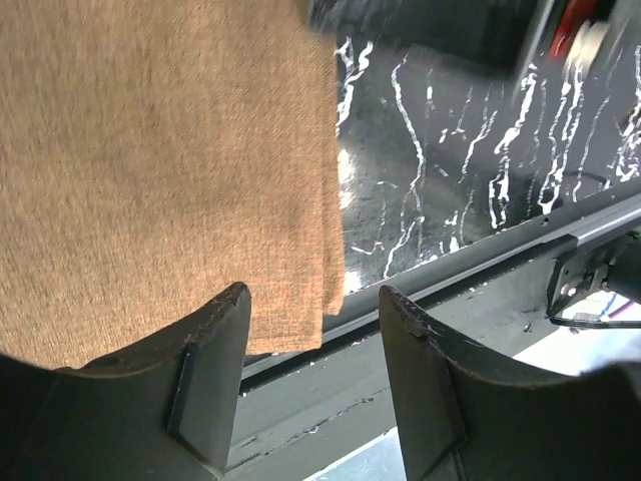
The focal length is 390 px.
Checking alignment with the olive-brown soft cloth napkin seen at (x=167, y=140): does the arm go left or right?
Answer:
Left
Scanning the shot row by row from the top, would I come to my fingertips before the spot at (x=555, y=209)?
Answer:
No
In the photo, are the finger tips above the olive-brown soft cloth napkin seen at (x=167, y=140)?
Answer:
No
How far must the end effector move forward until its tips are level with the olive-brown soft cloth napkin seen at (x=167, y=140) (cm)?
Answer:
About 5.9 cm
